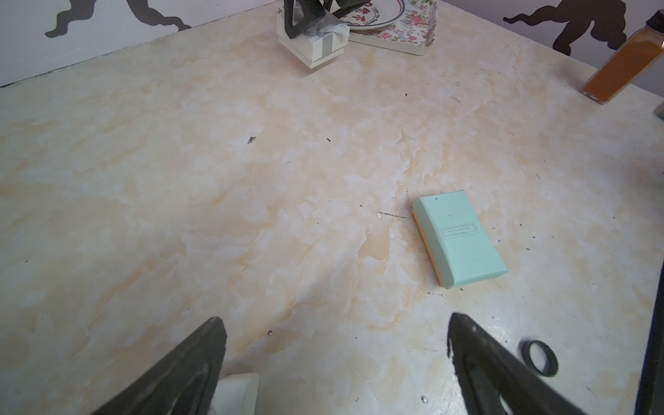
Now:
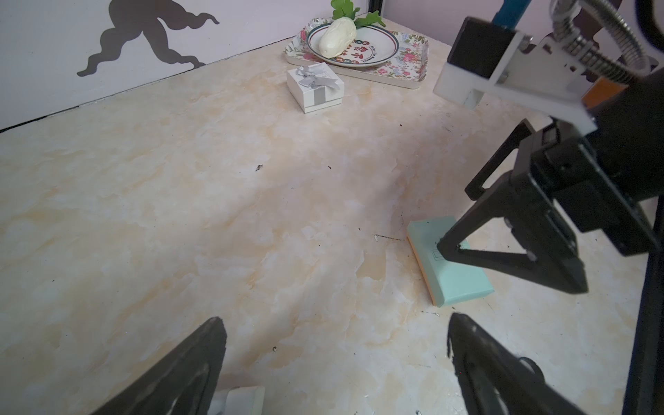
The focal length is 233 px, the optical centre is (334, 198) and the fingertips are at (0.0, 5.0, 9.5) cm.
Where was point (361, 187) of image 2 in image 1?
[363, 161]
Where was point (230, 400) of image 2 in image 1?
[221, 389]
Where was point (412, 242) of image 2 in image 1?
[418, 220]
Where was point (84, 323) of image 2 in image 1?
[62, 306]
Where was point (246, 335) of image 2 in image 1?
[239, 318]
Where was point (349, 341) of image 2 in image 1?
[349, 324]
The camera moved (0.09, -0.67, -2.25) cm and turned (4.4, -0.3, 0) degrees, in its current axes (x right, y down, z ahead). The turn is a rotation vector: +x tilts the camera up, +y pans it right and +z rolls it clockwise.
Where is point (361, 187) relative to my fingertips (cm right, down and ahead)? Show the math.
Match in image 1: (363, 161)
Lens distortion: small
Without the rotation = (363, 161) rotated by (-4.4, 0.3, 0) degrees = (364, 179)
Parallax in y = 179 - 187 = -8 px, too small to triangulate
Estimated depth ≈ 31.0 cm
Right of the camera ≈ 3.6 cm
Down from the camera ≈ -1.3 cm
Offset = (right, down, depth) - fingertips = (3.6, -1.3, 31.0) - (0.0, 5.0, 9.5) = (3.6, -6.3, 21.5) cm
Would the fingertips close on that exact spot? no
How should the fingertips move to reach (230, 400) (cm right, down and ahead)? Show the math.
Match in image 1: (221, 389)
Lens distortion: small
Without the rotation = (221, 389) rotated by (-4.4, 0.3, 0) degrees = (215, 420)
Parallax in y = 420 - 400 = 20 px
Pixels from centre = 420 - 198 = 222 px
Depth = (focal length × move down - pixels from centre × move ahead) / parallax = (233 × (-0.67) - 222 × (-2.25)) / 20 = (-156.11 - (-499.5)) / 20 = 343.39 / 20 = 17.2 cm
Right of the camera ≈ -7.8 cm
Down from the camera ≈ 14.1 cm
Offset = (right, down, depth) - fingertips = (-7.8, 14.1, 17.2) - (0.0, 5.0, 9.5) = (-7.8, 9.1, 7.7) cm
Would the fingertips close on that exact spot? no
